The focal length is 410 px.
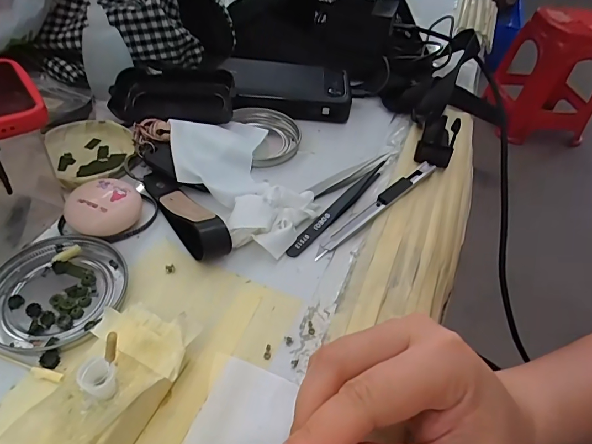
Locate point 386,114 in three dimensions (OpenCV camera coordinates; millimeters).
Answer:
(95, -113, 428)

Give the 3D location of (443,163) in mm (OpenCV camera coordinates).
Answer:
(127, -51, 352)

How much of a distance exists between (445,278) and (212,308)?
6.35 inches

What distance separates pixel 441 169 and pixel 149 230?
0.244 metres

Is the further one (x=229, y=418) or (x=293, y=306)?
(x=293, y=306)

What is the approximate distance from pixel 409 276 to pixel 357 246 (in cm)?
4.2

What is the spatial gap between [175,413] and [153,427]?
0.012 metres

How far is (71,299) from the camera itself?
24.1 cm

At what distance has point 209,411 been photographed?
207 millimetres

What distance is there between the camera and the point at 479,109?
0.449 meters

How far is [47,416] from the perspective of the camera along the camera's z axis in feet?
0.549

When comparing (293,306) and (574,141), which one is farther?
(574,141)

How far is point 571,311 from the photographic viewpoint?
154.6 cm

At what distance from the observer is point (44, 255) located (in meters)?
0.263

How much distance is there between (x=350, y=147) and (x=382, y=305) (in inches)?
6.75

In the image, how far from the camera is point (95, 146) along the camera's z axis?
13.65 inches

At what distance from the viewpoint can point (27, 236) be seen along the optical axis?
0.273 m

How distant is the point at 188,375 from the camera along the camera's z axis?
0.221 metres

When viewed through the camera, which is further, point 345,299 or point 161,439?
point 345,299

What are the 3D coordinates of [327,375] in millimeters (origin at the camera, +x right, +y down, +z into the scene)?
(13, 61, 163)

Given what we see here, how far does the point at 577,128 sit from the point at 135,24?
219.4 cm

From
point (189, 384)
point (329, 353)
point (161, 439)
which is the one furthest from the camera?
point (189, 384)

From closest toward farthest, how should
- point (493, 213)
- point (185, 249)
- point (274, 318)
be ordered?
1. point (274, 318)
2. point (185, 249)
3. point (493, 213)
